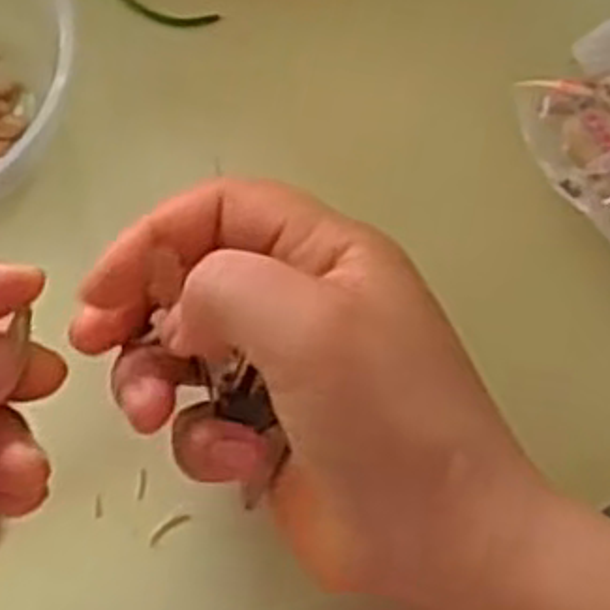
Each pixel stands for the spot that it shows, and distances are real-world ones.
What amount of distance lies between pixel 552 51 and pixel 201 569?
195 mm

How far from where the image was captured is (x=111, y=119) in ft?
1.31

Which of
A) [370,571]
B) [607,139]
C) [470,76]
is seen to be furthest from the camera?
[470,76]

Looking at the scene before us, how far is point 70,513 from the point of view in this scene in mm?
362

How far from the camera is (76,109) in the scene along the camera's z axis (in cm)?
40.2

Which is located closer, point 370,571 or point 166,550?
point 370,571

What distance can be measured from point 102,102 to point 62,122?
0.01 meters

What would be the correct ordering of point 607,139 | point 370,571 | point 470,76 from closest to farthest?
point 370,571
point 607,139
point 470,76

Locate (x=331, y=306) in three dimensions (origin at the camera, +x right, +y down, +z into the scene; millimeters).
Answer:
(6, 0, 273)

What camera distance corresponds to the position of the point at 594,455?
13.80 inches

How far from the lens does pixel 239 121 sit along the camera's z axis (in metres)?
0.40

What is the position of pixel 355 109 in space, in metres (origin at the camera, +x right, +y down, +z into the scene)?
(0.017, -0.065, 0.393)

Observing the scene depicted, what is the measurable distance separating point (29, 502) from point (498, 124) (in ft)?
0.60

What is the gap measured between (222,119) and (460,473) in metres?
0.17

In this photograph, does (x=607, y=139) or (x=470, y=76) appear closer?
(x=607, y=139)

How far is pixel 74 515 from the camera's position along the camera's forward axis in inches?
14.22

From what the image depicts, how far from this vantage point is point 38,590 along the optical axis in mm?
356

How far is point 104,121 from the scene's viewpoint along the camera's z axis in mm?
400

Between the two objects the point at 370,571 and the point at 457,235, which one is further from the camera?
the point at 457,235

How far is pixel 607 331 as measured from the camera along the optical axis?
1.195ft

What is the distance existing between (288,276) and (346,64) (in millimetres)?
142

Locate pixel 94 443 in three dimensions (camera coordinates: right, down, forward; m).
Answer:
(-0.062, 0.041, 0.368)
